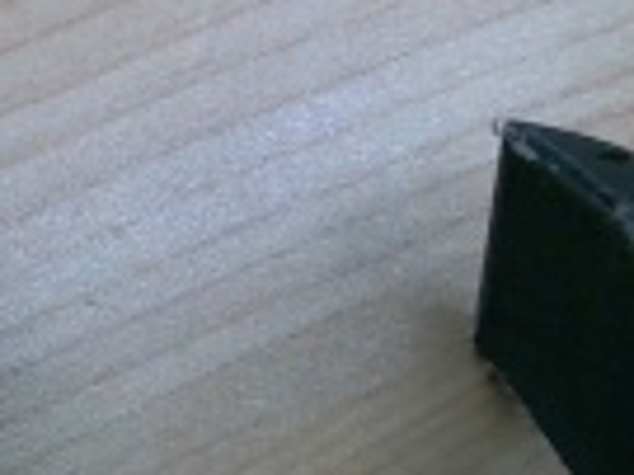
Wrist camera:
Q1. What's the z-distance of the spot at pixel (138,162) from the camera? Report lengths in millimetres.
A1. Roughly 114 millimetres

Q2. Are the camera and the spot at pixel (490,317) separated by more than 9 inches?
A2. No

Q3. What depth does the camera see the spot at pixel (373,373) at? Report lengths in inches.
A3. Roughly 4.3 inches

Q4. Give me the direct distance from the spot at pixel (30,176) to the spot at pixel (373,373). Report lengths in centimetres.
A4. Roughly 4.2 centimetres

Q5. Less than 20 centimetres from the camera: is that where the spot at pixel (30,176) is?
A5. Yes

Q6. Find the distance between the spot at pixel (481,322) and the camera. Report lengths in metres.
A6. Roughly 0.112 metres

